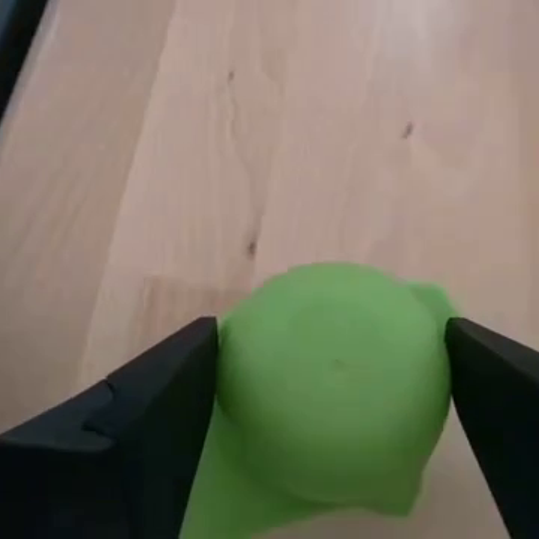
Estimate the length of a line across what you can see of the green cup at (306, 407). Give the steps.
Actual size ≈ 4.6 cm
Edges: (217, 391), (441, 433)
Size in the image = √((441 - 217)² + (433 - 391)²) = 228 px
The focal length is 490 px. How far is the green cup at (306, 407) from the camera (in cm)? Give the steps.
Depth = focal length × actual size / size in the image = 490 × 4.6 / 228 = 9.9 cm
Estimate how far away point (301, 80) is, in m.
0.184
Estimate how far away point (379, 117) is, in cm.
18.1
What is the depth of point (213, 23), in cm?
18.9
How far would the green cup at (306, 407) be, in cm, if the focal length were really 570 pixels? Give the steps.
Depth = focal length × actual size / size in the image = 570 × 4.6 / 228 = 11.5 cm
